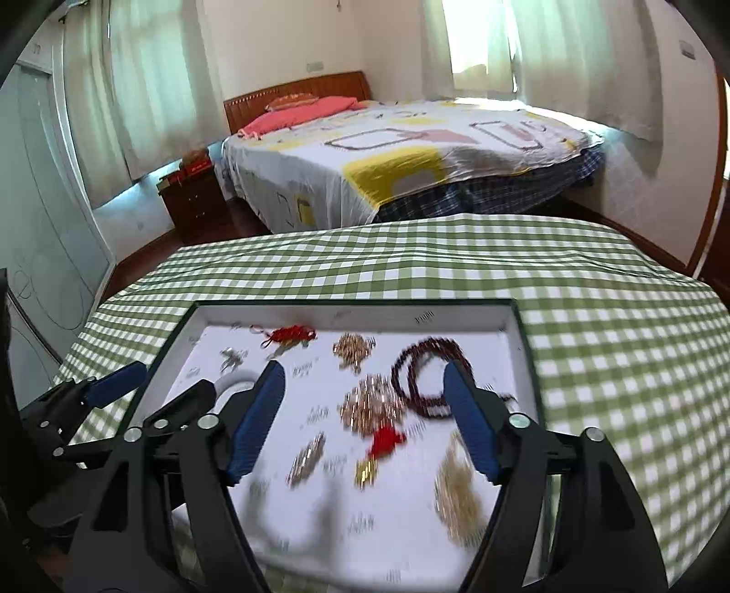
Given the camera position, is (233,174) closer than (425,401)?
No

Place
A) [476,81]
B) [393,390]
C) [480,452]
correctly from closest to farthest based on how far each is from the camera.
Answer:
[480,452]
[393,390]
[476,81]

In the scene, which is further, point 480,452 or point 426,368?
point 426,368

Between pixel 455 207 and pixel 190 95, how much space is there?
7.507 ft

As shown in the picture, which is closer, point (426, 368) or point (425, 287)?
point (426, 368)

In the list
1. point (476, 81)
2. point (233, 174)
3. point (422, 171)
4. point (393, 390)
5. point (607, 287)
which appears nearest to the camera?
point (393, 390)

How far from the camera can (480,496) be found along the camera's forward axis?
0.133 m

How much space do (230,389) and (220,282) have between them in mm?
192

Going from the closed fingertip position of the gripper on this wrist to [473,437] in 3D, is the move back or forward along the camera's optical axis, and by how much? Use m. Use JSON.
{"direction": "back", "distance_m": 0.050}

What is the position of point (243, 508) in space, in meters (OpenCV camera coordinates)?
(-0.087, 0.154, 0.144)

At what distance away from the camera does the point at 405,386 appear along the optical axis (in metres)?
0.207

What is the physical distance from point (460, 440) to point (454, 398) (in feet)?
0.312

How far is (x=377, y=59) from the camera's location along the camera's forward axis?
192.5 cm

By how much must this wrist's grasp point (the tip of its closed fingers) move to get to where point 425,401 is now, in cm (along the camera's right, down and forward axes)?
(4.3, 4.2, 6.3)

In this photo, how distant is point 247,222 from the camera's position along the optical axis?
1857mm

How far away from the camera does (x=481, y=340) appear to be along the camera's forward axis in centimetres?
22.6

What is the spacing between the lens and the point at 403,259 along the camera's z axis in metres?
0.320

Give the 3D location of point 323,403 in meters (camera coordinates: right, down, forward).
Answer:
(-0.033, 0.085, 0.208)

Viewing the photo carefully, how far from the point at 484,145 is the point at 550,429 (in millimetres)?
690

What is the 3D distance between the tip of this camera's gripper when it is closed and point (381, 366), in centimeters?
10.0

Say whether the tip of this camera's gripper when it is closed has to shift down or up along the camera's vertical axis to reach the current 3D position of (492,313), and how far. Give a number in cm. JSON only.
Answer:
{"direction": "up", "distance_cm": 2.1}

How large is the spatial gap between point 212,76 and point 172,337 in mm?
2334

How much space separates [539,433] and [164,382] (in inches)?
12.22

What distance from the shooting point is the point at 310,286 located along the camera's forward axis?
0.326 meters

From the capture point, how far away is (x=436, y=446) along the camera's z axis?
0.552 feet

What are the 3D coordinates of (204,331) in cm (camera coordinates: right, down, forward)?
(-19.0, 4.4, 29.2)

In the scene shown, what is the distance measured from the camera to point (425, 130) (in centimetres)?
69.2
